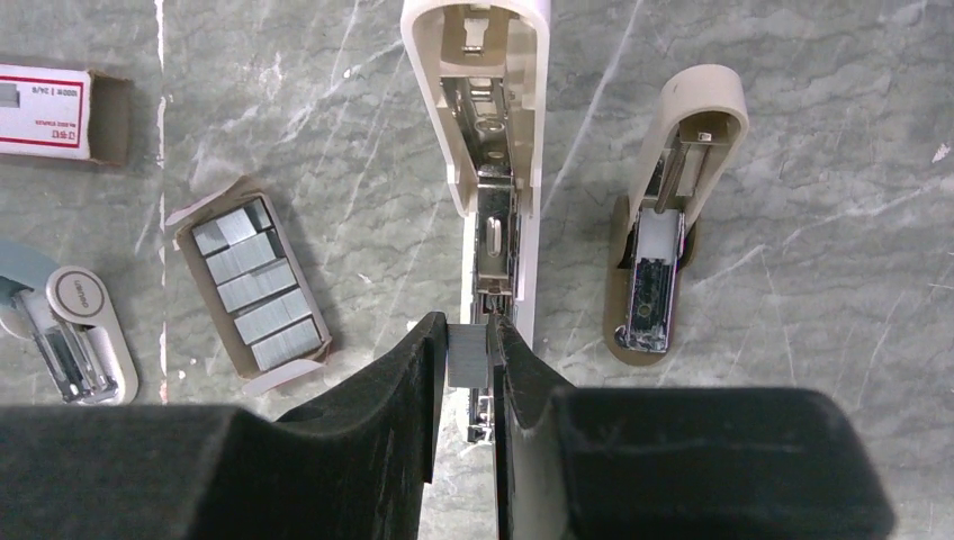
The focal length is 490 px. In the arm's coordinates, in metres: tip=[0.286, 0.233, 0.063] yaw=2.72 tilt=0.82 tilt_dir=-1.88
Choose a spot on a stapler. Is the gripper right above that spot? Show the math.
Stapler: at (696, 132)
Going straight down, the gripper lands at: (469, 326)
Error right in the picture: about 0.065 m
Error up in the picture: about 0.056 m
Picture right, in the arm's axes = (cos(yaw), sin(yaw)) = (cos(2.72), sin(2.72)) = (-0.912, 0.409)
Picture up, in the arm's axes = (-sin(yaw), cos(yaw)) = (-0.409, -0.912)
Move = error right * picture right + error up * picture up = 0.065 * (-0.912, 0.409) + 0.056 * (-0.409, -0.912) = (-0.082, -0.024) m
Target = tip + move = (0.286, 0.233) + (-0.082, -0.024) = (0.204, 0.209) m
Length of the move = sqrt((-0.082)^2 + (-0.024)^2) = 0.085 m
Lined up (within 0.02 m)? 0.085 >= 0.02, so no
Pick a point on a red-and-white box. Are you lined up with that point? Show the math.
Red-and-white box: at (64, 106)
Going straight down, the gripper lands at: (469, 326)
Error right in the picture: about -0.172 m
Error up in the picture: about 0.082 m
Picture right, in the arm's axes = (cos(yaw), sin(yaw)) = (cos(2.72), sin(2.72)) = (-0.912, 0.409)
Picture up, in the arm's axes = (-sin(yaw), cos(yaw)) = (-0.409, -0.912)
Move = error right * picture right + error up * picture up = -0.172 * (-0.912, 0.409) + 0.082 * (-0.409, -0.912) = (0.123, -0.145) m
Target = tip + move = (0.286, 0.233) + (0.123, -0.145) = (0.409, 0.088) m
Length of the move = sqrt(0.123^2 + (-0.145)^2) = 0.190 m
Lined up (within 0.02 m)? 0.190 >= 0.02, so no
